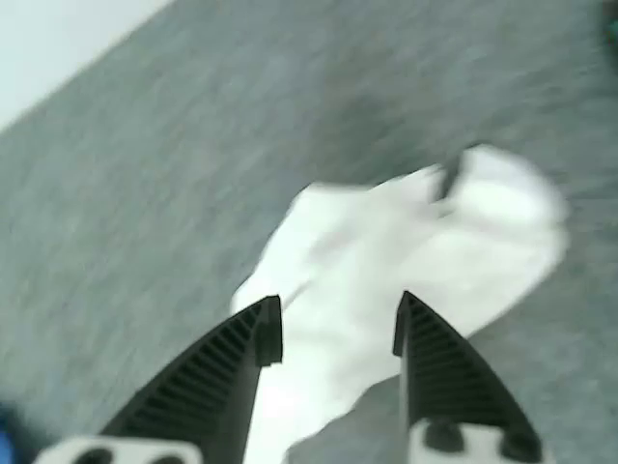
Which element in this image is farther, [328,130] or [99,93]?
[99,93]

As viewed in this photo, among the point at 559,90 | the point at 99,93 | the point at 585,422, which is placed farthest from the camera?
the point at 99,93

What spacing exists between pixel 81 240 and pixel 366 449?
0.853ft

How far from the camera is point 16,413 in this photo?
32.4 cm

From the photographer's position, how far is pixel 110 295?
0.33 meters

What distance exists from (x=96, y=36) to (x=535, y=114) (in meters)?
0.35

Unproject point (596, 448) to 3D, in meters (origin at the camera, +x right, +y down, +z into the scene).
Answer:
(0.175, 0.130, 0.263)

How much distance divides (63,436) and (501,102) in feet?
1.29

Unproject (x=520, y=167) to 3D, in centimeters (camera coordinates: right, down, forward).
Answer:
(14.5, -4.5, 29.9)

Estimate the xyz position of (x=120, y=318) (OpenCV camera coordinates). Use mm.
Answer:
(-140, 63, 325)

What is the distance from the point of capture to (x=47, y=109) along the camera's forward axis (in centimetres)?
37.2

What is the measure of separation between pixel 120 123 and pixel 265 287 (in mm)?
184

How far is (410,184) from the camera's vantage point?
0.31 metres

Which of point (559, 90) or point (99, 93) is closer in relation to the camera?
point (559, 90)

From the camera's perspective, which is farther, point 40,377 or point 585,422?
point 40,377

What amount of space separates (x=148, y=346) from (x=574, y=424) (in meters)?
0.29

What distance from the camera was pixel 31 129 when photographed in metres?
0.37

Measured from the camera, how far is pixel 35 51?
1.174 feet

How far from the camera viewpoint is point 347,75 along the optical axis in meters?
0.33

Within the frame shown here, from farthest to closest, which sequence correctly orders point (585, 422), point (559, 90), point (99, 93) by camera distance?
point (99, 93) > point (559, 90) > point (585, 422)

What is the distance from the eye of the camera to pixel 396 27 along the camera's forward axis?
0.33 meters

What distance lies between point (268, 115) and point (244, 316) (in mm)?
244

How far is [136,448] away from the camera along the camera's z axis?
7.2 cm
